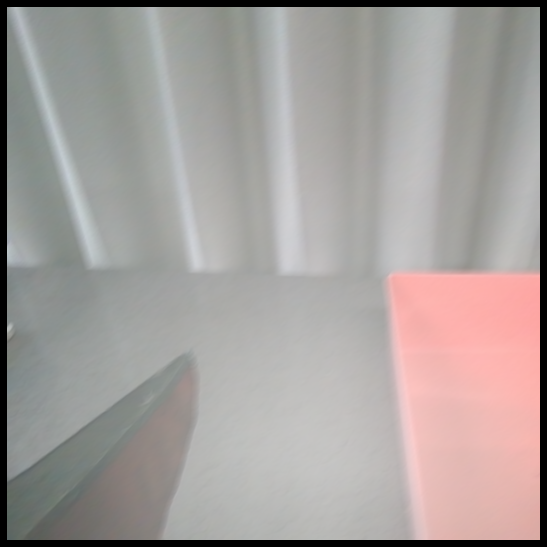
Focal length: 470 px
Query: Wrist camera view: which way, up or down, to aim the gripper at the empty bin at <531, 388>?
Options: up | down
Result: down
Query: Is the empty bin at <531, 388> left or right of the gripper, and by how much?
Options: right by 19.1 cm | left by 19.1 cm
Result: right by 19.1 cm
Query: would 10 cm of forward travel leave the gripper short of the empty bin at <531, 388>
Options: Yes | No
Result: Yes
